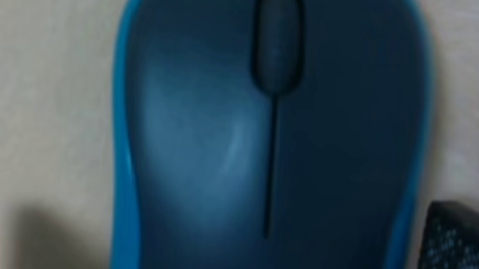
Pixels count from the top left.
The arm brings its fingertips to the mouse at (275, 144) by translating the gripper 1.5cm to the right, 2.6cm up and 0.5cm back.
